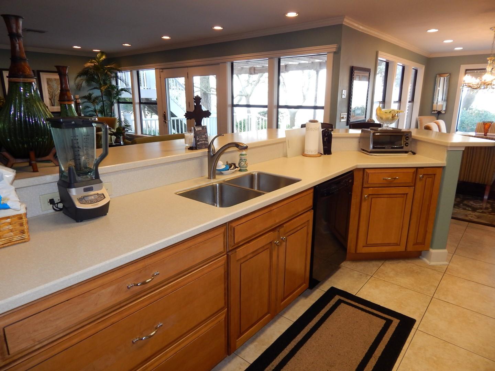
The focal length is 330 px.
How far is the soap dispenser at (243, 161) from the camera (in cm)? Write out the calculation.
Endpoints: (243, 150), (243, 171)
True size ≈ 15.1 cm
Size in the image = 171 - 150 = 21 px
Depth = focal length × true size / size in the image = 330 × 15.1 / 21 = 237.3 cm
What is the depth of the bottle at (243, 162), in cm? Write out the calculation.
Endpoints: (243, 150), (243, 171)
True size ≈ 15.3 cm
Size in the image = 171 - 150 = 21 px
Depth = focal length × true size / size in the image = 330 × 15.3 / 21 = 240.4 cm
